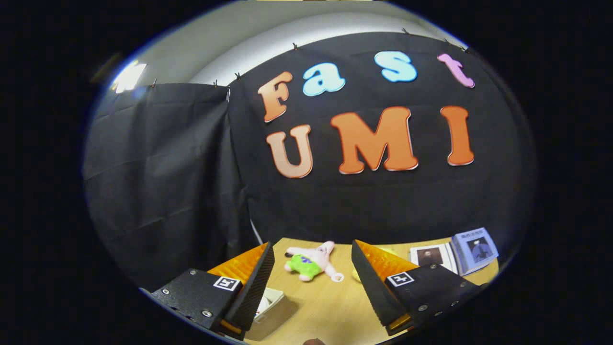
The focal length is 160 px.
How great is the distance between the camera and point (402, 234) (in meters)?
0.648

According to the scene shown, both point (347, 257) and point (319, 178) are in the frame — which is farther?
point (319, 178)

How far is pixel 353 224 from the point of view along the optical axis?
0.785 meters

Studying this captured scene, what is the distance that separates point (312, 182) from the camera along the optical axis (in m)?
0.878

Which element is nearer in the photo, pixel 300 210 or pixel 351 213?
pixel 351 213

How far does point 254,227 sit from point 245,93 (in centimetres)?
128.8

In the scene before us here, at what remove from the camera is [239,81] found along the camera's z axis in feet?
3.572

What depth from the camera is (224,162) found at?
1.043 m

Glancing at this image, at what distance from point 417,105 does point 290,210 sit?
0.999 metres

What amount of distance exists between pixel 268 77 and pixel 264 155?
70.5 centimetres

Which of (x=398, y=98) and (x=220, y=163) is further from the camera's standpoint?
(x=220, y=163)

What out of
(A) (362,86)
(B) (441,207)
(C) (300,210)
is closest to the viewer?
(B) (441,207)

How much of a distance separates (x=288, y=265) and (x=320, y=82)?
1060 mm

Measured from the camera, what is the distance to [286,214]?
1023mm

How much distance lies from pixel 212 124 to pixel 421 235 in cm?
161.1

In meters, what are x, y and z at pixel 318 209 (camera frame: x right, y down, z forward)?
(0.043, 0.204, 0.888)

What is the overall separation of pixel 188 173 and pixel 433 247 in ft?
4.541

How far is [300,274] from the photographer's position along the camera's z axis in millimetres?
481

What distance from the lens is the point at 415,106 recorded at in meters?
0.532

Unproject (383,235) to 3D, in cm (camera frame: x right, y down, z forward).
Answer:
(37.5, 33.3, 70.3)

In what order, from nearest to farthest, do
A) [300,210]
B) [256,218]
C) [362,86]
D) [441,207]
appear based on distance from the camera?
[441,207] → [362,86] → [300,210] → [256,218]

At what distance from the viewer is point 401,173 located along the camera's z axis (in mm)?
630

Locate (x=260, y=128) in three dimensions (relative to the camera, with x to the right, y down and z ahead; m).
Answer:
(-0.351, -0.403, 1.017)
